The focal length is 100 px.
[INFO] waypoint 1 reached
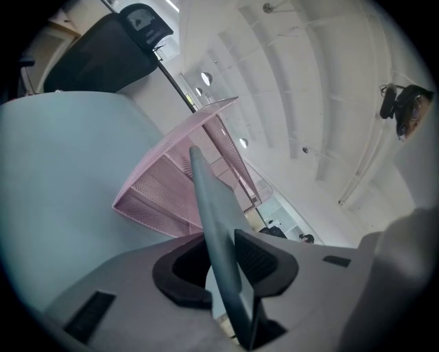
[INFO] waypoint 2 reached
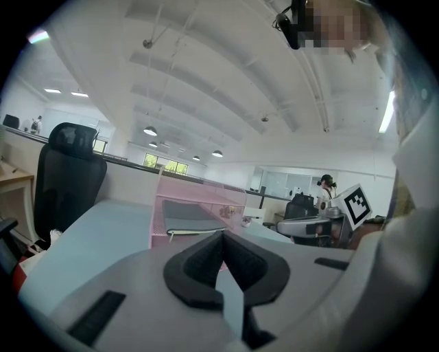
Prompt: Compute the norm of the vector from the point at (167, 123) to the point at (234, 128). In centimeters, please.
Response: 299.5

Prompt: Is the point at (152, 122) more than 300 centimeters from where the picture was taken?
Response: Yep

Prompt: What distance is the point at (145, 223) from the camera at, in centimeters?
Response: 40.9

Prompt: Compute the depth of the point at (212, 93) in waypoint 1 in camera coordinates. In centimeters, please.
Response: 466.1

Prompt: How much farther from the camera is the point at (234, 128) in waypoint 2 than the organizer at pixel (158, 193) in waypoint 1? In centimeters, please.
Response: 410.9

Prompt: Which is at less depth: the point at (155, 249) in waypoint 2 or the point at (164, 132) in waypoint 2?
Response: point at (155, 249) in waypoint 2

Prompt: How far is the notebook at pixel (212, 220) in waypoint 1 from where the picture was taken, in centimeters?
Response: 9.4

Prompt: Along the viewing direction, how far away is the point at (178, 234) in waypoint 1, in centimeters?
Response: 24.9

